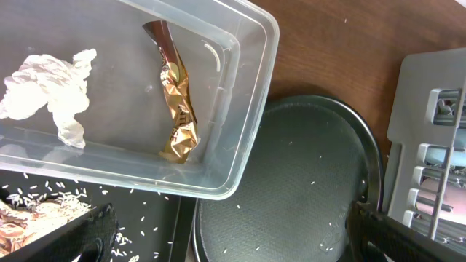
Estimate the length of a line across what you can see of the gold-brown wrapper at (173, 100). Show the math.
Physical size ≈ 15.7 cm
Opposite edges: (163, 21), (181, 163)
Apparent size = √((181 − 163)² + (163 − 21)²) = 143 px
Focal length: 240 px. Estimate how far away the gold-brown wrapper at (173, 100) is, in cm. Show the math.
Distance = focal length × physical size / apparent size = 240 × 15.7 / 143 = 26.3 cm
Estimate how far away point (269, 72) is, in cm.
23.2
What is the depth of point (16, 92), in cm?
20.3
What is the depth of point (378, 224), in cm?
7.5
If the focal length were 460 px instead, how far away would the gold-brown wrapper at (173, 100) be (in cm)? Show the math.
Distance = focal length × physical size / apparent size = 460 × 15.7 / 143 = 50.5 cm
